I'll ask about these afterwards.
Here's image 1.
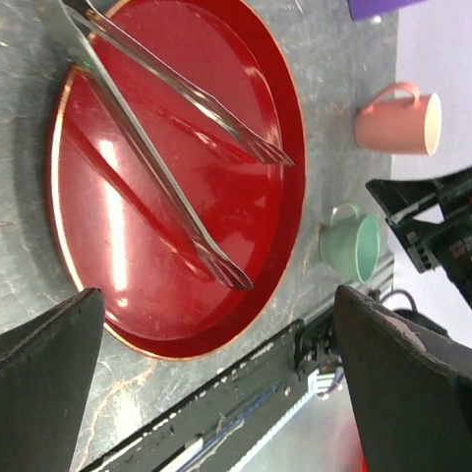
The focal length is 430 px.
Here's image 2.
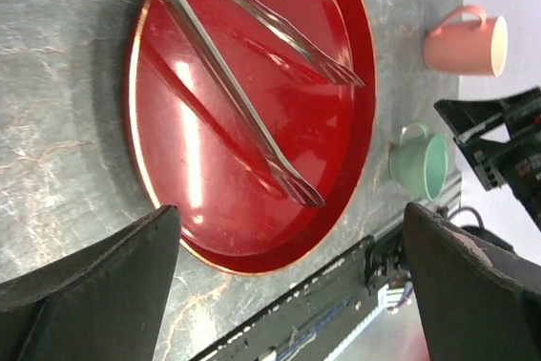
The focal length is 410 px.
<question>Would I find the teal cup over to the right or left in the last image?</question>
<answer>right</answer>
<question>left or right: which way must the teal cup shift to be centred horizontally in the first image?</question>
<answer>left</answer>
